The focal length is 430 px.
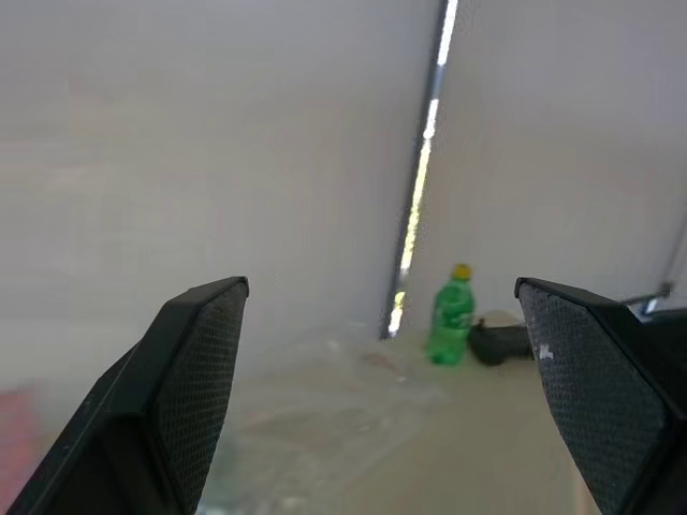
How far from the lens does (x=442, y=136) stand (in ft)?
2.66

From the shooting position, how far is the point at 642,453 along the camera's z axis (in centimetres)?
6.2

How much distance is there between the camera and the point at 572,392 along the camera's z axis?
80 millimetres

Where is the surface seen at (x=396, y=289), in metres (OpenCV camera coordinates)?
(0.107, 0.061, 0.863)

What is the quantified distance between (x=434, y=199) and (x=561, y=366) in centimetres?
77.9

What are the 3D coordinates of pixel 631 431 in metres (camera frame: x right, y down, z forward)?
(0.044, 0.026, 0.064)

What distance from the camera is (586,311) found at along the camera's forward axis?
7.6cm

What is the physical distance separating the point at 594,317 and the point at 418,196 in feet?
2.51

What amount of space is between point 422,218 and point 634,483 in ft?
2.60

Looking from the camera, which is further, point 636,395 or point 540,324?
point 540,324

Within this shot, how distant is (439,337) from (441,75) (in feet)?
1.57

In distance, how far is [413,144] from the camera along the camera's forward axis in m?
0.80

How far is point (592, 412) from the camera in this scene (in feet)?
0.24

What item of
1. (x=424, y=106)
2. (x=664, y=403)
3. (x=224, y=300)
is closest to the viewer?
(x=664, y=403)

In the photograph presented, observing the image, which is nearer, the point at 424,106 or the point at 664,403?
the point at 664,403

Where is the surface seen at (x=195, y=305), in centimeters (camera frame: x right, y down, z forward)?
(-2.7, 0.8, 7.7)

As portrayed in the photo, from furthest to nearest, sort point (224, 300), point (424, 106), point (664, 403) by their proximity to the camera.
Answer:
1. point (424, 106)
2. point (224, 300)
3. point (664, 403)

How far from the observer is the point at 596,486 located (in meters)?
0.07

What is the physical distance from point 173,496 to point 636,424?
0.07m

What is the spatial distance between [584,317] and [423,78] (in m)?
0.79

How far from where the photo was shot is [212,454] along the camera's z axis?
81mm

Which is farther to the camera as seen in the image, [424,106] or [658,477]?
[424,106]

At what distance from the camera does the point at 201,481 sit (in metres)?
0.07
